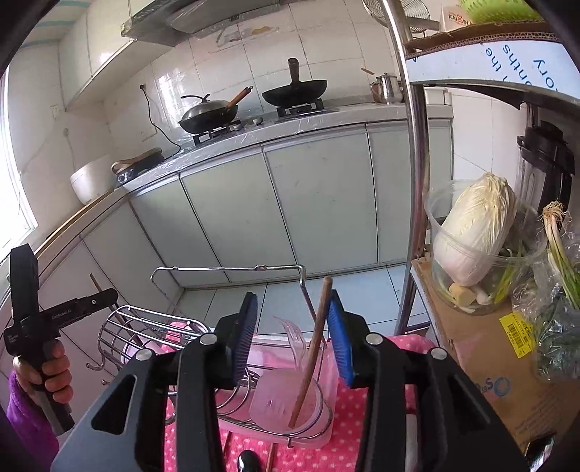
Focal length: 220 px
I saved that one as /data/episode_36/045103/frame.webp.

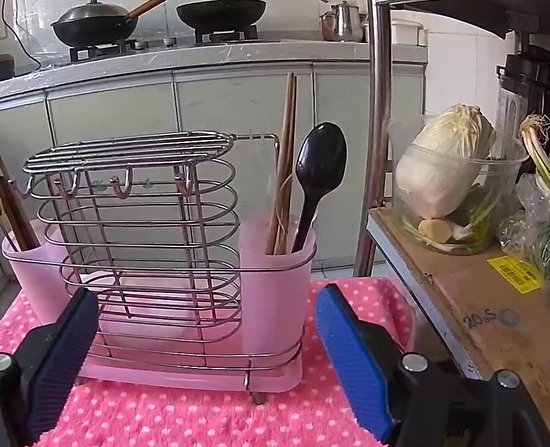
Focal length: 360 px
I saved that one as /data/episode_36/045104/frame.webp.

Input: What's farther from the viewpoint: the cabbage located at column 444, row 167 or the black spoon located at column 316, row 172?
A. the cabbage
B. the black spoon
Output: A. the cabbage
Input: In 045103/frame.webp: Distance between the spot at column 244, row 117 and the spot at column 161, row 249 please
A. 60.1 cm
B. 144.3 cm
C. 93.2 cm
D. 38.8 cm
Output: C. 93.2 cm
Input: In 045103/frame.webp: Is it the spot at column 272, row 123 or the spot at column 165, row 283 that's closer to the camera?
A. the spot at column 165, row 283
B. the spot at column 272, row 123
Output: B. the spot at column 272, row 123
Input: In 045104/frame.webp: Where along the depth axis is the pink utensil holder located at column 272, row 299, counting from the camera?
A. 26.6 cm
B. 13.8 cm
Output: A. 26.6 cm
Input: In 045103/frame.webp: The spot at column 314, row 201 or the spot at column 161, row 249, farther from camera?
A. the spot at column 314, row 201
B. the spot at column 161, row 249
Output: B. the spot at column 161, row 249
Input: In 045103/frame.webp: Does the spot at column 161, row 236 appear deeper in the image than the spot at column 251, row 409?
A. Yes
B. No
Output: A. Yes
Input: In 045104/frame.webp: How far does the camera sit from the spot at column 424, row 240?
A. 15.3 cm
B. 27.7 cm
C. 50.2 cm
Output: C. 50.2 cm
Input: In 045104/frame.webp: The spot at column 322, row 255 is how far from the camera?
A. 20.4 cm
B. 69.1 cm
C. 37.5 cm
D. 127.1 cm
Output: D. 127.1 cm
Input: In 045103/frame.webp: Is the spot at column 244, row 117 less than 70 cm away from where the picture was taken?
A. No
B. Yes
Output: A. No
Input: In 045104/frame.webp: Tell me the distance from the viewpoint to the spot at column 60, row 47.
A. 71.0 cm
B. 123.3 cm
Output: B. 123.3 cm
